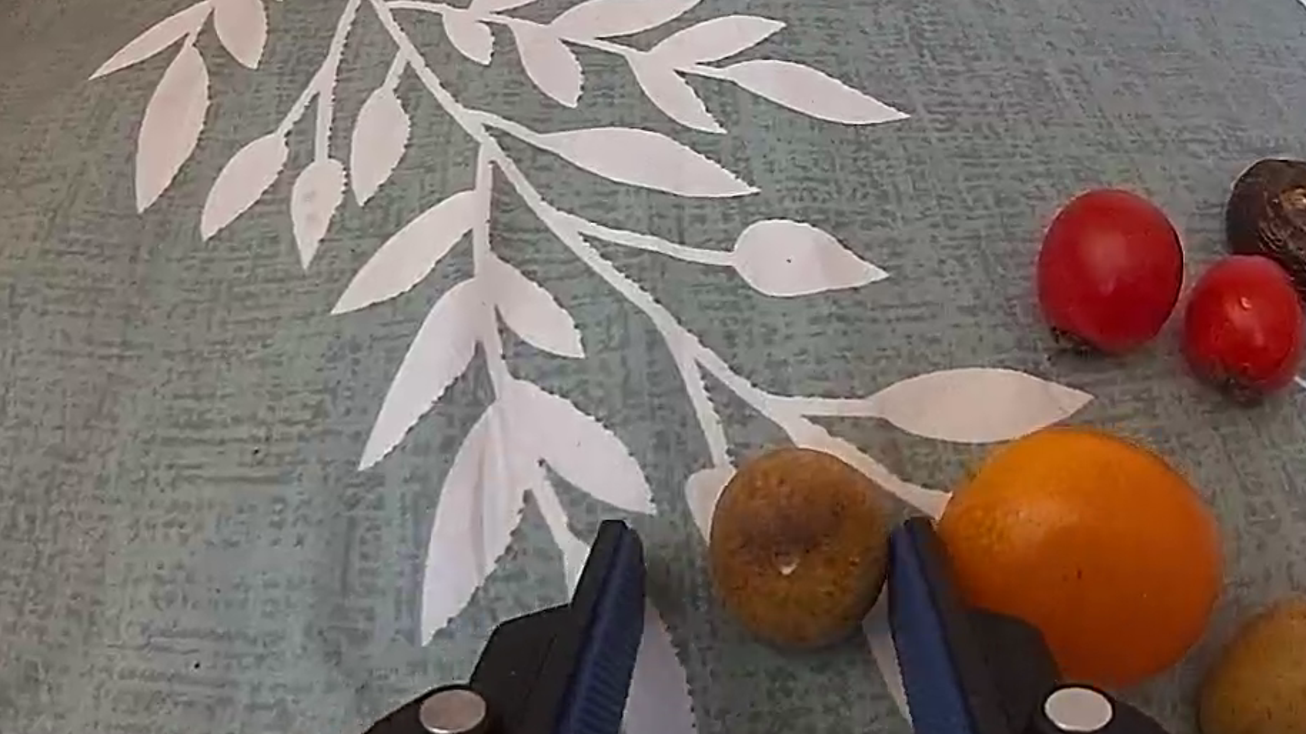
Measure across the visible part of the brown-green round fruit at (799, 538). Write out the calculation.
Physical size ~ 2.7 cm
Opposite edges: (775, 645), (820, 452)
Size in the image = sqrt((820 - 775)**2 + (645 - 452)**2) = 198 px
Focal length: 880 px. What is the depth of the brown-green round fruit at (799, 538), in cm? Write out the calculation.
Distance = focal length * physical size / size in the image = 880 * 2.7 / 198 = 12.0 cm
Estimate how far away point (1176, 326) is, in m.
0.164
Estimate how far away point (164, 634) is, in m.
0.109
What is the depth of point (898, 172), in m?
0.185
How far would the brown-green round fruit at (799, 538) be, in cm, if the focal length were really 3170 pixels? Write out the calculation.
Distance = focal length * physical size / size in the image = 3170 * 2.7 / 198 = 43.2 cm
